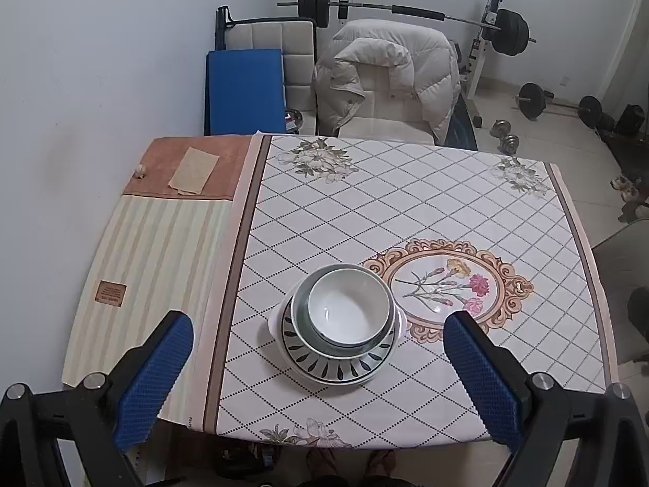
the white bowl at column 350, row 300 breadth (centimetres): 11.8
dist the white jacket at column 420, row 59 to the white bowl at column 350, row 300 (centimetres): 104.0
